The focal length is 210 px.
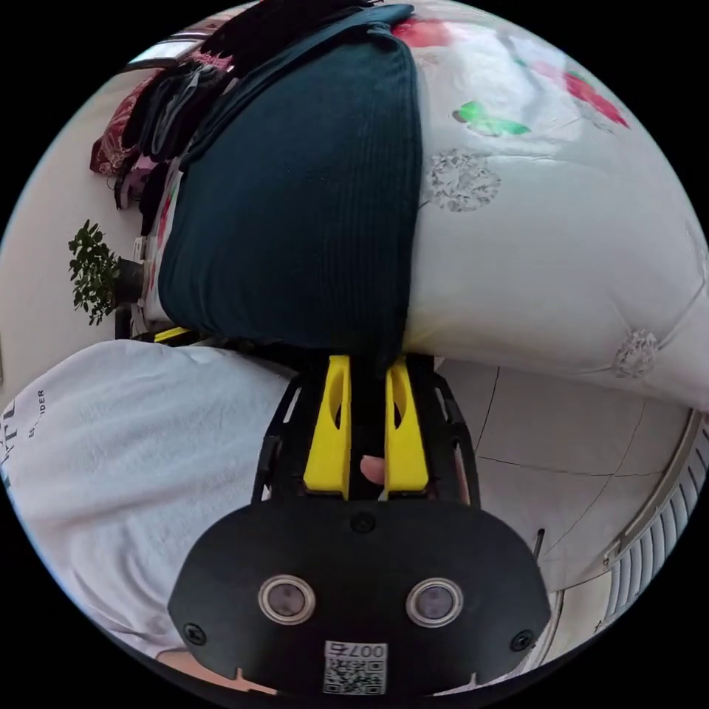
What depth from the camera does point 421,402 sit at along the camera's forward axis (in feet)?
0.284

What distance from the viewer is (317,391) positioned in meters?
0.094

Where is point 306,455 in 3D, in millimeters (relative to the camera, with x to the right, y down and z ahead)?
(-17, 33, 68)

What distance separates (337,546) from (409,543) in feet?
0.058

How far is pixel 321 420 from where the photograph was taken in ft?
0.261

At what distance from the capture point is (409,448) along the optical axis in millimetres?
69

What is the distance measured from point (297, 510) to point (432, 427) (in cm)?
5.6

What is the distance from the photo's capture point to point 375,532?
4.1 cm

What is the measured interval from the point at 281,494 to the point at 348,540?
2.7 cm

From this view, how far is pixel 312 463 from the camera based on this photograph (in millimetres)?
65

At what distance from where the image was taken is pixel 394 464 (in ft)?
0.212

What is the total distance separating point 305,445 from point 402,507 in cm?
4.0

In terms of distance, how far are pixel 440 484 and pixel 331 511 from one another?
36 millimetres

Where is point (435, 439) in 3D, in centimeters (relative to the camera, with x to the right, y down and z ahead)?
(3.0, 2.9, 7.2)

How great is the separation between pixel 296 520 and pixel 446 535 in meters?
0.039

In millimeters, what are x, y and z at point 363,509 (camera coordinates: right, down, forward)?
(2, 39, 47)

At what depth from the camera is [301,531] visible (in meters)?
0.042

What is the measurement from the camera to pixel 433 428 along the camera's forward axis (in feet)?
0.247
